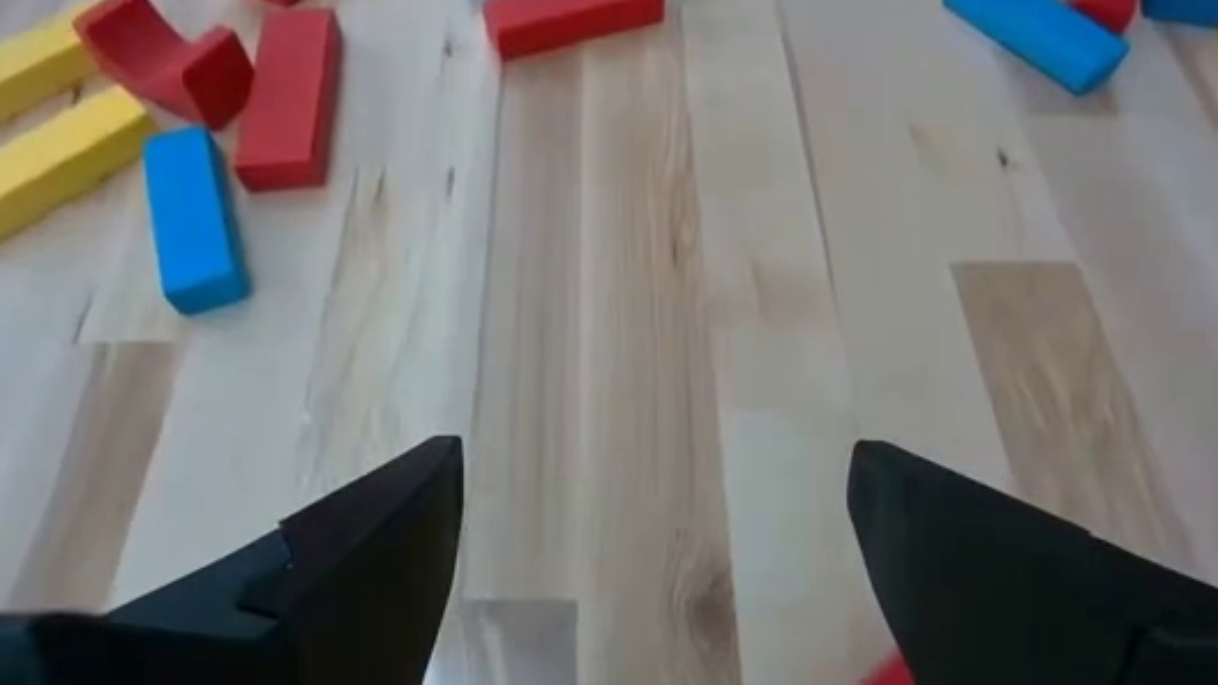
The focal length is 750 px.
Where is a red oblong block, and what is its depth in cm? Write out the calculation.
Location: (282, 151)
Edge pixels: (252, 94), (334, 106)
Apparent span = sqrt((334 - 252)^2 + (106 - 94)^2) = 83 px
True span: about 3.1 cm
Depth = focal length * true span / apparent span = 750 * 3.1 / 83 = 28.0 cm
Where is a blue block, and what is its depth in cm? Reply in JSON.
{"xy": [1027, 21], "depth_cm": 31.0}
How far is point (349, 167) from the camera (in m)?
0.29
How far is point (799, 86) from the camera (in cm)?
31.2
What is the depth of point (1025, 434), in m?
0.23
